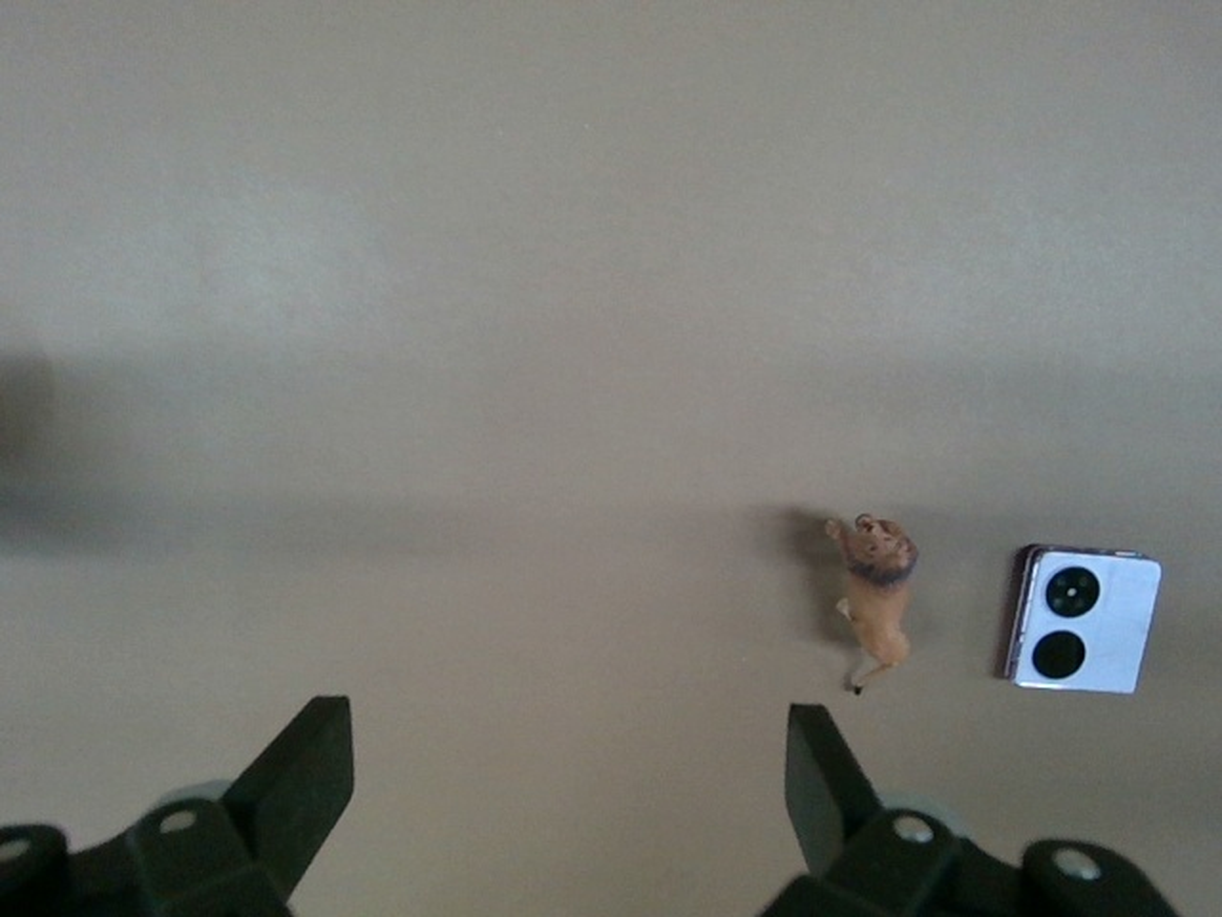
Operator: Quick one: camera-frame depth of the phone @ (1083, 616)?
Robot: 43.1 cm.
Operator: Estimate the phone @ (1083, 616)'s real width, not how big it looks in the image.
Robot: Close to 7.8 cm.
